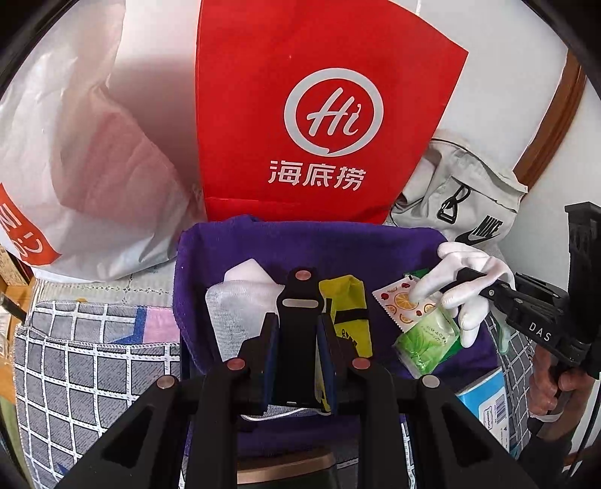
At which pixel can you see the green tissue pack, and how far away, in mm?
[428, 342], 196 mm

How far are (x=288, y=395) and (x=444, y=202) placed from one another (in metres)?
0.309

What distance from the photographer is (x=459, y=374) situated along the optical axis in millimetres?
198

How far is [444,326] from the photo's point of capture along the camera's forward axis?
0.677 feet

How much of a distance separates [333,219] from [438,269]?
0.428 feet

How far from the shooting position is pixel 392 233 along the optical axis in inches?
10.81

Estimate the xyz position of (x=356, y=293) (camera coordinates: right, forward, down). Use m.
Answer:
(0.053, 0.198, 0.028)

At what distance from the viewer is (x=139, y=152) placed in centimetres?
13.9

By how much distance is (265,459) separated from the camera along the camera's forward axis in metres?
0.113

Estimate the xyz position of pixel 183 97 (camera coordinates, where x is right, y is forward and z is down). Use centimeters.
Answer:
(-12.9, 19.0, -18.7)

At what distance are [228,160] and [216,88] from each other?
6.9cm

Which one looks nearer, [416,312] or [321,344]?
[321,344]

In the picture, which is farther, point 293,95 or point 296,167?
point 296,167

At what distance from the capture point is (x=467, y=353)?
21.7 centimetres

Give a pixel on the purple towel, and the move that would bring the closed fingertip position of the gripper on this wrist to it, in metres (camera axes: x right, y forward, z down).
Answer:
(338, 241), offset (0.048, 0.132, -0.058)

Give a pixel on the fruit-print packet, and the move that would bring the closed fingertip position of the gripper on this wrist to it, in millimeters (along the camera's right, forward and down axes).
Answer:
(402, 301), offset (118, 106, 10)

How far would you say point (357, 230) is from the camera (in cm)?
26.1

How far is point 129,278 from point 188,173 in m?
0.133

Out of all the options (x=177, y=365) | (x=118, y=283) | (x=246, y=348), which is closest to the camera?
(x=246, y=348)

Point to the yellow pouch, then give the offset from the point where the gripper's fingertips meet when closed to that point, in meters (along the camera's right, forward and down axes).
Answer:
(349, 301), offset (0.046, 0.062, -0.001)

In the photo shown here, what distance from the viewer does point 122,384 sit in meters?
0.143
